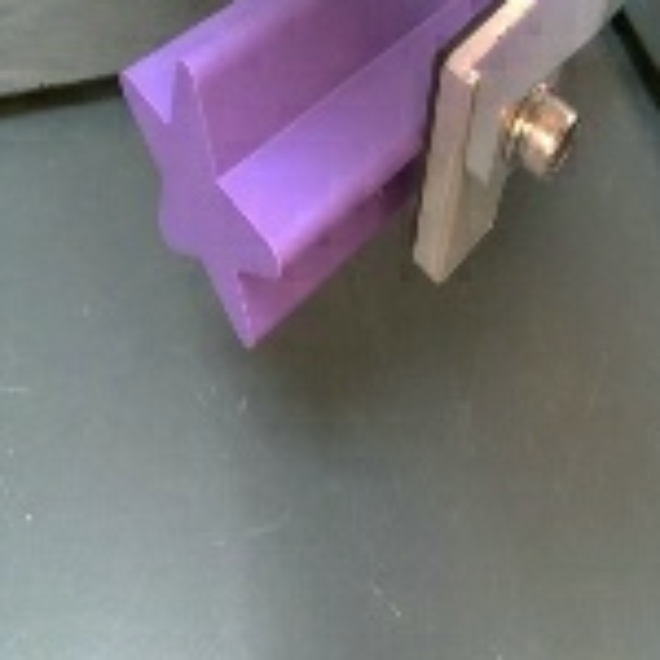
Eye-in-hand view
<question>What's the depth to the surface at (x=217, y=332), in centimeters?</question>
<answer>~18.0 cm</answer>
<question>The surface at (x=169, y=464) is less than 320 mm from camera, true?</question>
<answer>Yes</answer>
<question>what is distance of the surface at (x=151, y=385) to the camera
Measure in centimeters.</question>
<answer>~17.3 cm</answer>
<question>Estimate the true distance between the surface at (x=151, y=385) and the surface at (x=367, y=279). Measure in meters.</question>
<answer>~0.061 m</answer>
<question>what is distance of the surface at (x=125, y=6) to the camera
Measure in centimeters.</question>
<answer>~20.1 cm</answer>
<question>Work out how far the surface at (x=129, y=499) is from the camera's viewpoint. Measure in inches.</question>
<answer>~6.3 in</answer>
